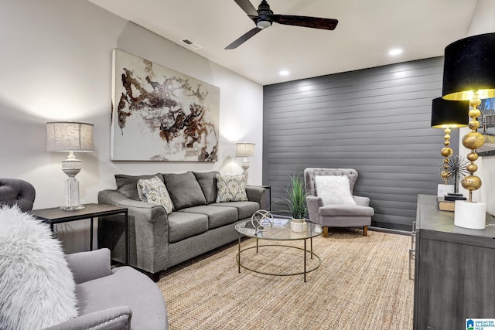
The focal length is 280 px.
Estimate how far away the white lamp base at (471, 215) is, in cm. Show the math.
Opposite edges: (454, 215), (486, 215)
Physical size ≈ 15.1 cm
Apparent size = 486 − 454 = 32 px
Distance = focal length × physical size / apparent size = 280 × 15.1 / 32 = 132.1 cm
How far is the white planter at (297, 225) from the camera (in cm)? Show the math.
Opposite edges: (290, 225), (307, 225)
Physical size ≈ 16.9 cm
Apparent size = 307 − 290 = 17 px
Distance = focal length × physical size / apparent size = 280 × 16.9 / 17 = 278.4 cm
